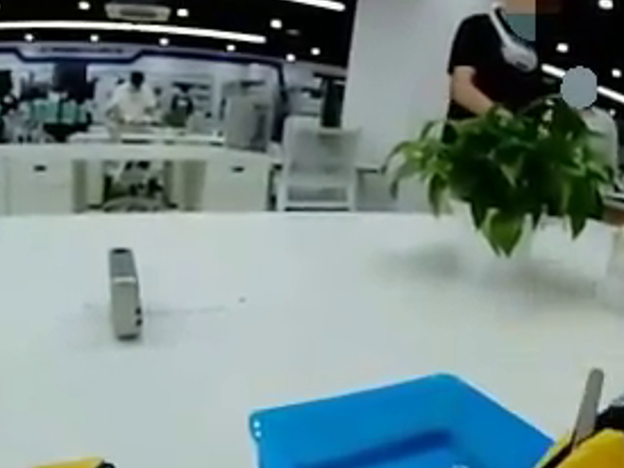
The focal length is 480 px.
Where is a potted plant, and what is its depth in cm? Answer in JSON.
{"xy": [527, 169], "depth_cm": 72.3}
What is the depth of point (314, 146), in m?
2.98
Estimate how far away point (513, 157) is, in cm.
71.5
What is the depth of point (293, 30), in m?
4.96
